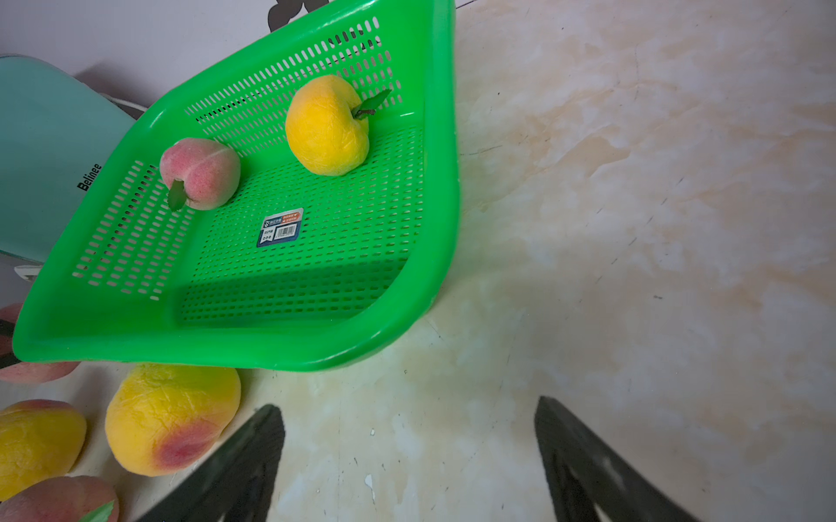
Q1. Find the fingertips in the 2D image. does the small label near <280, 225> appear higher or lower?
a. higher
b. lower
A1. a

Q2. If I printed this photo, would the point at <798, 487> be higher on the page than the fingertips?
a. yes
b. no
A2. b

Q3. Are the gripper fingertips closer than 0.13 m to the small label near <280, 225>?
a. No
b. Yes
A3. a

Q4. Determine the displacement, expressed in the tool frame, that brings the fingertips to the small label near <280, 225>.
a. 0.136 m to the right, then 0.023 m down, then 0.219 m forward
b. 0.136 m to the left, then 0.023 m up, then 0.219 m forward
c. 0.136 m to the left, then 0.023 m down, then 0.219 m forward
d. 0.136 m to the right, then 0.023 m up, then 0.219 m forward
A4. c

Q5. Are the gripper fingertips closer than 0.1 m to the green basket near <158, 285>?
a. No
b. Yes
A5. a

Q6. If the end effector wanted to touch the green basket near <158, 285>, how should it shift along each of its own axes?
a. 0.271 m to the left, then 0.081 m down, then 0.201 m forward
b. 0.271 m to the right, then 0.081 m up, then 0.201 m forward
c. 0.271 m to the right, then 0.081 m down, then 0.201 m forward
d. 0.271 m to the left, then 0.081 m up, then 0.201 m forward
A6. a

